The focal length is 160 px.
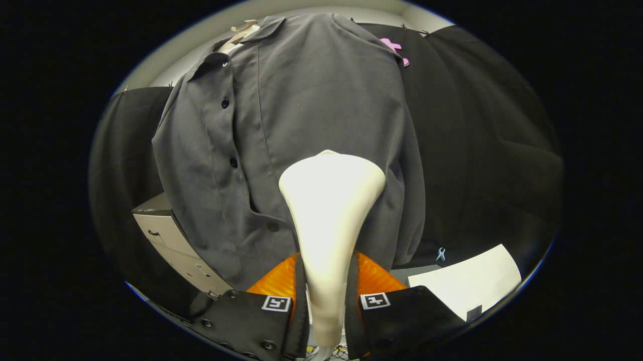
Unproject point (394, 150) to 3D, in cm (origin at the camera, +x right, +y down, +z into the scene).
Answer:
(8.1, -5.0, 18.1)

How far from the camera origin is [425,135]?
745mm

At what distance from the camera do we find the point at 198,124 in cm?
19.3

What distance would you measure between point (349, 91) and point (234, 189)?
8.20 inches

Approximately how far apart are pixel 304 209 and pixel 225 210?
0.161 meters

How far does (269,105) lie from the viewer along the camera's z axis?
0.177 m

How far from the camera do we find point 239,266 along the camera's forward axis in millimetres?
242

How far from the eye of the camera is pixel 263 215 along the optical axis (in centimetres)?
19.8

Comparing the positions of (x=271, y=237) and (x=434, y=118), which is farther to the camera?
(x=434, y=118)

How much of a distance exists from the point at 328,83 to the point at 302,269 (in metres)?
0.220

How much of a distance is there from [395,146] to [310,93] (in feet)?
0.415

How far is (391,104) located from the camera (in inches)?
6.52

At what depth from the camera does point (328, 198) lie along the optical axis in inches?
5.12

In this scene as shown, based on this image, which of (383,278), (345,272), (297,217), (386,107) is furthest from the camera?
(386,107)

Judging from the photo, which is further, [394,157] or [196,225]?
[196,225]

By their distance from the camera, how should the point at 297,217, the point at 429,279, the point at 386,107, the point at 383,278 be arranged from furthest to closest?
1. the point at 429,279
2. the point at 386,107
3. the point at 297,217
4. the point at 383,278

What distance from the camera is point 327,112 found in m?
0.172

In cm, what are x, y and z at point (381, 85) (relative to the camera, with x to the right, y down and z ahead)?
(6.8, -14.1, 15.5)

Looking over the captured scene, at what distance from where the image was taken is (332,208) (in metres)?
0.126

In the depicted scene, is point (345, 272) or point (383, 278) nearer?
point (383, 278)

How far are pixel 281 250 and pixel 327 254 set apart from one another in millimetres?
125

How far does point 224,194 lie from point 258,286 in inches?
7.08

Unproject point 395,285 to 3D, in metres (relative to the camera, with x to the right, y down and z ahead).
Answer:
(0.042, 0.069, 0.076)
